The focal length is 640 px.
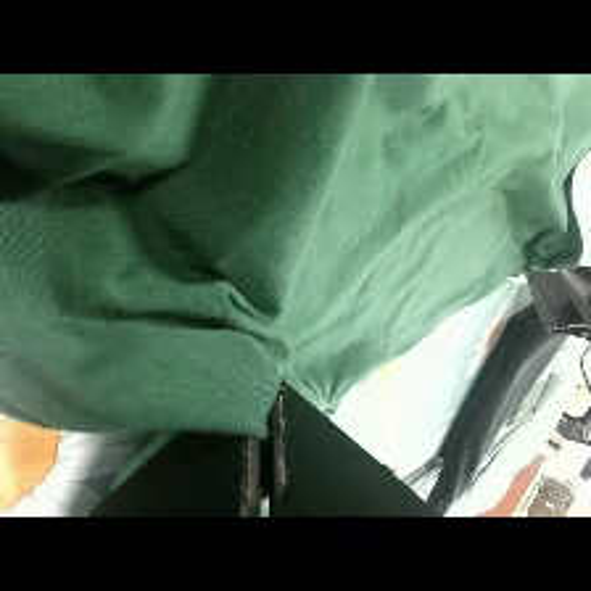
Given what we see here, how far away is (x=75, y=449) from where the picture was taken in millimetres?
211

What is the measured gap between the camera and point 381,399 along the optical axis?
0.497 meters

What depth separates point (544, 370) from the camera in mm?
904

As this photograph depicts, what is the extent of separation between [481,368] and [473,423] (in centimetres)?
9.4

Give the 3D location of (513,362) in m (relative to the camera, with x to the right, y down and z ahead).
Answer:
(0.301, 0.072, 0.800)

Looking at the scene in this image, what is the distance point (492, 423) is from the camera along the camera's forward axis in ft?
2.762

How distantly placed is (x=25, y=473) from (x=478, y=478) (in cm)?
85.6

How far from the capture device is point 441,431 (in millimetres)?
799

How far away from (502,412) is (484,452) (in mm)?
69

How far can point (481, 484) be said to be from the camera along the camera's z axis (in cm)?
96.3

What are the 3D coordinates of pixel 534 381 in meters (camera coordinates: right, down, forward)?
(0.366, 0.106, 0.894)

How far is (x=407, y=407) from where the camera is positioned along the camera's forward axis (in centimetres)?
58.6

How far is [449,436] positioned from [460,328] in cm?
30.4

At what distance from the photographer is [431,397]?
25.56 inches

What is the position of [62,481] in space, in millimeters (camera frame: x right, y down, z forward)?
(-72, 59, 213)

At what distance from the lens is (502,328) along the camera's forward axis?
30.63 inches
